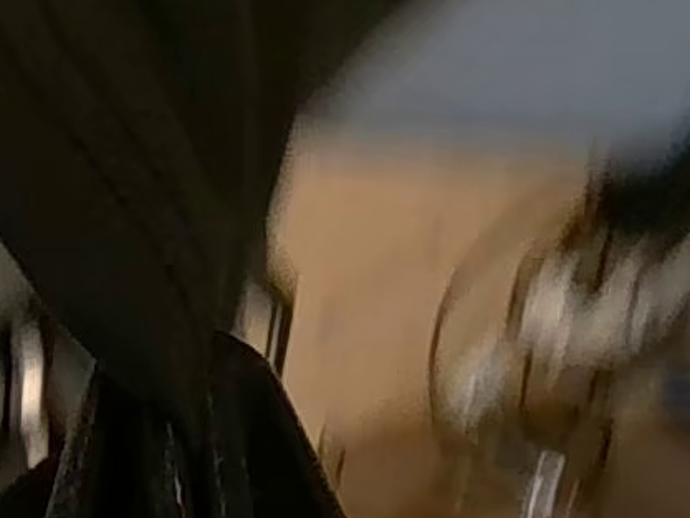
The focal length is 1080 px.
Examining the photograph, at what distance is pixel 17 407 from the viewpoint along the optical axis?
764mm

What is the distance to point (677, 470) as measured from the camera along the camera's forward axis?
4.631ft

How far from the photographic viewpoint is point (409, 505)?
4.472 feet

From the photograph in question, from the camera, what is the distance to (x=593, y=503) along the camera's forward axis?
139.4cm

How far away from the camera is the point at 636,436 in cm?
147.6

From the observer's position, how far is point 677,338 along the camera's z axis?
1523mm

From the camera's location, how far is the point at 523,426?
57.47 inches

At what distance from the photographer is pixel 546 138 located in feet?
1.48
